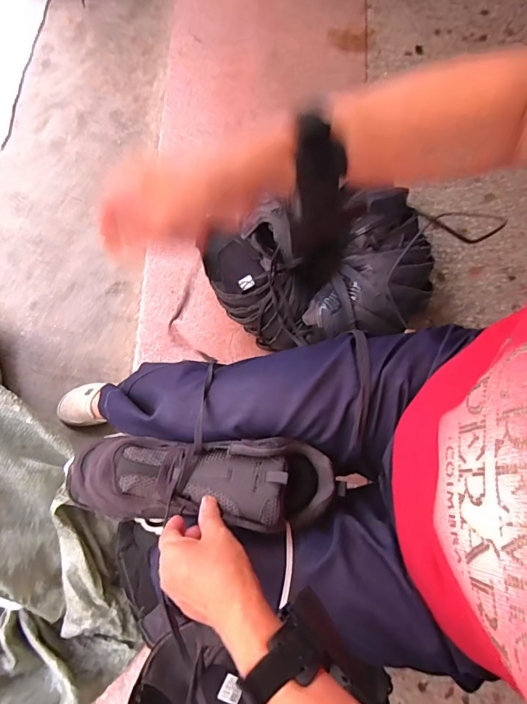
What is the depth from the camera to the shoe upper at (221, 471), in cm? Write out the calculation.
Edges: (65, 484), (341, 491)
True span parallel to the image plane ≈ 29.3 cm
Span in the image = √((341 - 65)² + (491 - 484)²) = 276 px
Focal length ≈ 430 px
Distance = focal length × true span / span in the image = 430 × 29.3 / 276 = 45.6 cm
